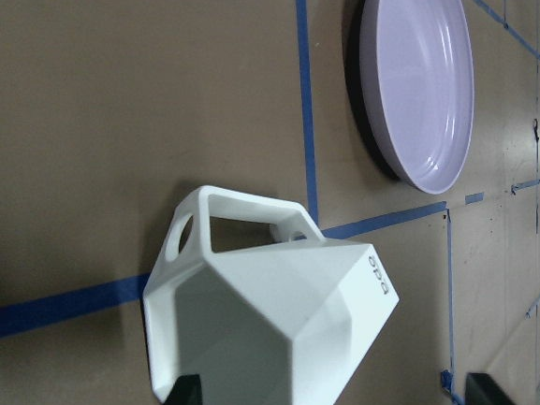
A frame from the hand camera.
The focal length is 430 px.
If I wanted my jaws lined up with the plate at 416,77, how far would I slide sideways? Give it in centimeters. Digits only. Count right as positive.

+8.9

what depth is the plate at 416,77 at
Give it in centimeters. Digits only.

38.1

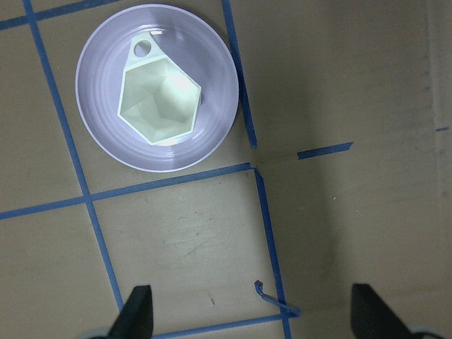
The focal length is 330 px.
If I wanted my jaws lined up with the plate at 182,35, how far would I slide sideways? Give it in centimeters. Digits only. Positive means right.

-6.8

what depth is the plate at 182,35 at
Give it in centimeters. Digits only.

40.0

